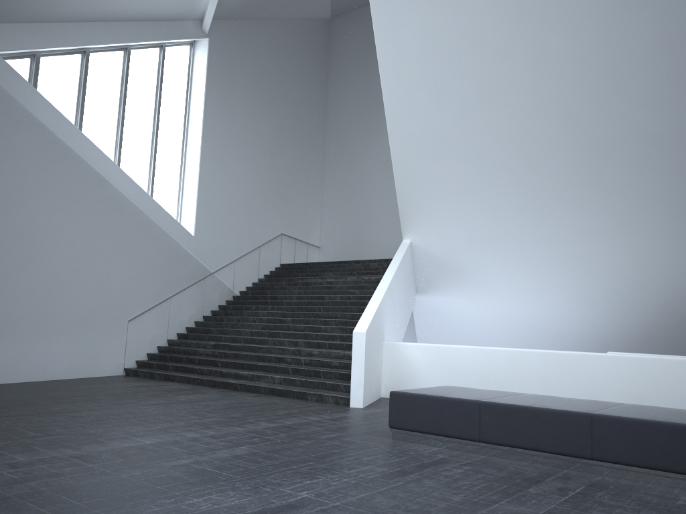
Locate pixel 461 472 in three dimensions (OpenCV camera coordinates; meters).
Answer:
(1.10, 2.00, 5.52)

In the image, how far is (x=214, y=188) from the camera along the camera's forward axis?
17.5m

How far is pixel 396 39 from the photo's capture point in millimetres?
11354

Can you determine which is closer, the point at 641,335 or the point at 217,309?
the point at 641,335

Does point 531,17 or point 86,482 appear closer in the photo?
point 86,482

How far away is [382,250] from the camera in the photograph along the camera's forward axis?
2264cm

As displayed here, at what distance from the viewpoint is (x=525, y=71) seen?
10.2m

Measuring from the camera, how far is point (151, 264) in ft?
49.1

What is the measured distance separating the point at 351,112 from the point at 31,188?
1506 cm

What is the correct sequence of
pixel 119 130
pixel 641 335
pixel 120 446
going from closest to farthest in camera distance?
pixel 120 446
pixel 641 335
pixel 119 130

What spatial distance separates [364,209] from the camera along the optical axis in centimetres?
2344

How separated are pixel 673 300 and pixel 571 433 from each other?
7524mm

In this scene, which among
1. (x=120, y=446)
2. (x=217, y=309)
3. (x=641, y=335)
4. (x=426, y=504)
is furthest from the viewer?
(x=217, y=309)

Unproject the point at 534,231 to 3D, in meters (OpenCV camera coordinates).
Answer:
(4.13, -0.55, 12.78)

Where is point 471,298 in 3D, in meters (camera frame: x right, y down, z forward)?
(3.47, 1.13, 15.98)

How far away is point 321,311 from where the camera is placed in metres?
15.3

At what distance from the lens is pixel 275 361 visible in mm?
12622

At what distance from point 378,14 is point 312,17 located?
13791 millimetres

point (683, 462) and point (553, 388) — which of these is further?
point (553, 388)

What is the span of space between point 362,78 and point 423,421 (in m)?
19.8

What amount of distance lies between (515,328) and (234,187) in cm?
937

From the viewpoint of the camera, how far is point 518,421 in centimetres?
614

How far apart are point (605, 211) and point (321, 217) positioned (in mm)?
14696
